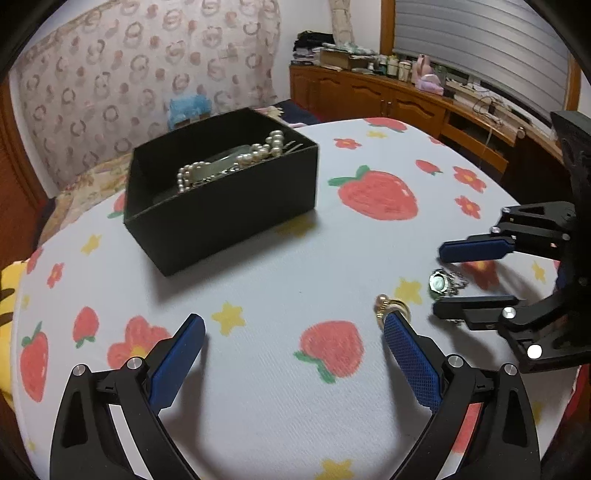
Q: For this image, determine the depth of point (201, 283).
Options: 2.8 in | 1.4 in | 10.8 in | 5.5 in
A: 5.5 in
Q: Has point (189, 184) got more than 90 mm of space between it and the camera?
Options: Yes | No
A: Yes
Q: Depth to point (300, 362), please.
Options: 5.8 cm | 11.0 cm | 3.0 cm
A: 11.0 cm
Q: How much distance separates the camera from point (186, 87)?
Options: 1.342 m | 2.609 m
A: 1.342 m
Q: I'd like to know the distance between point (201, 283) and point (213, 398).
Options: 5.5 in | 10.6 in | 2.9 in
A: 2.9 in
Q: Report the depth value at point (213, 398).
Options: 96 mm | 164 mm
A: 96 mm
